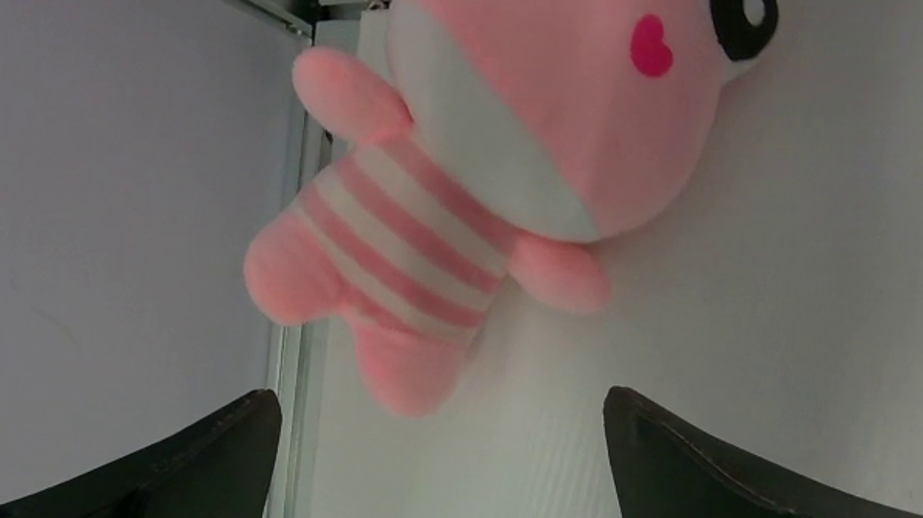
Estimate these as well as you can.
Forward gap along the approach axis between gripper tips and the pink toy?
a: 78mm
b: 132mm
a
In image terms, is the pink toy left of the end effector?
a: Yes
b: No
b
